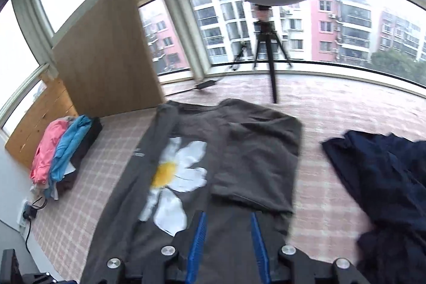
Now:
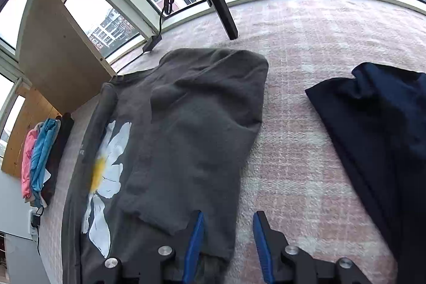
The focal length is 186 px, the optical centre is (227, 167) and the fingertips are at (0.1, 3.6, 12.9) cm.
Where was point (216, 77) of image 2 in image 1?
[278, 128]
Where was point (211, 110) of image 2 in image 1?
[277, 146]
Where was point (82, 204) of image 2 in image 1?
[145, 196]
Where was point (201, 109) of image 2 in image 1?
[271, 145]
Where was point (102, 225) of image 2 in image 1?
[174, 212]
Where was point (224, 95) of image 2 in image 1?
[284, 140]
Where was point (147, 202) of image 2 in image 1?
[238, 190]
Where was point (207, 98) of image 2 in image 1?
[271, 139]
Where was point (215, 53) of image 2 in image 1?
[269, 111]
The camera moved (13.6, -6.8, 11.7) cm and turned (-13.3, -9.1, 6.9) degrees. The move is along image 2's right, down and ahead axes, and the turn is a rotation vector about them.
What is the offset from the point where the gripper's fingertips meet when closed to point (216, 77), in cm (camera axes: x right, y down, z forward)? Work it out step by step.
Match in image 1: (278, 128)
Lens distortion: small
Without the rotation = (278, 128) rotated by (13.3, 9.1, -6.9) degrees = (309, 67)
Shift in x = 309 - 216 = 93 px
Pixels from centre = 309 - 227 = 82 px
Depth = (focal length * move right - pixels from centre * move ahead) / shift = (186 * 13.6 - 82 * 11.7) / 93 = (2529.6 - 959.4) / 93 = 1570.2 / 93 = 16.9 cm
Right of the camera ≈ -1.1 cm
Down from the camera ≈ -9.0 cm
From the fingertips = (right, down, depth) - fingertips = (-1.1, -9.0, 16.9) - (0.1, 3.6, 12.9) = (-1.2, -12.6, 4.0) cm
Between the fingers? no
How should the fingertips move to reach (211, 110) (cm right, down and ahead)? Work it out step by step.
Match in image 1: (277, 146)
Lens distortion: small
Without the rotation = (277, 146) rotated by (13.3, 9.1, -6.9) degrees = (309, 89)
Shift in x = 309 - 211 = 98 px
Pixels from centre = 309 - 227 = 82 px
Depth = (focal length * move right - pixels from centre * move ahead) / shift = (186 * 13.6 - 82 * 11.7) / 98 = (2529.6 - 959.4) / 98 = 1570.2 / 98 = 16.0 cm
Right of the camera ≈ -1.4 cm
Down from the camera ≈ -5.2 cm
From the fingertips = (right, down, depth) - fingertips = (-1.4, -5.2, 16.0) - (0.1, 3.6, 12.9) = (-1.5, -8.8, 3.1) cm
Between the fingers? no
